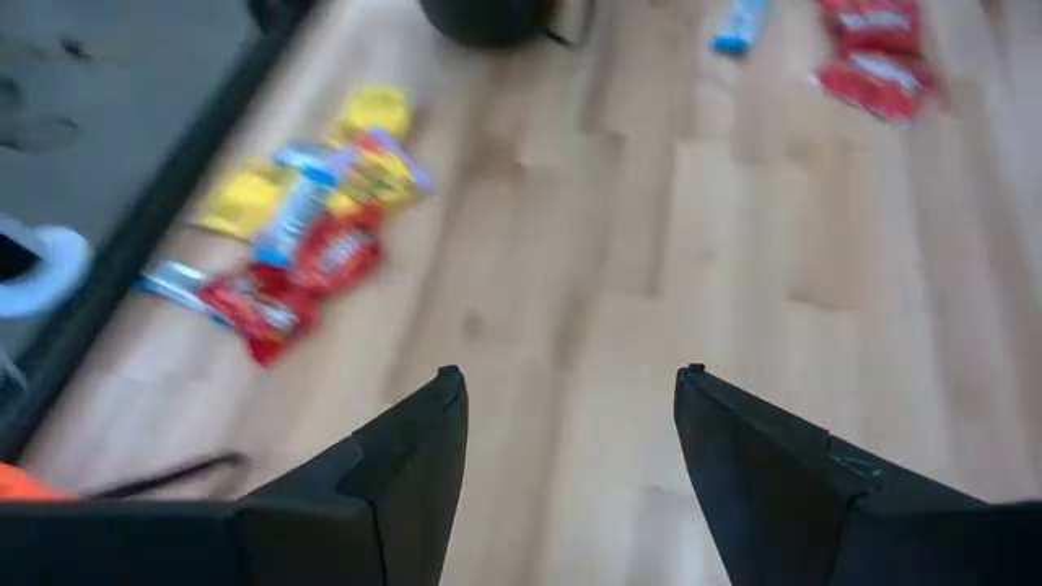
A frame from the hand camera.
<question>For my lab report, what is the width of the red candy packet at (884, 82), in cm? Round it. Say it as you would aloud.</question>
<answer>eight centimetres</answer>
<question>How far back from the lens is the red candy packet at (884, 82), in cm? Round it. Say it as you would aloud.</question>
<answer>forty-five centimetres</answer>
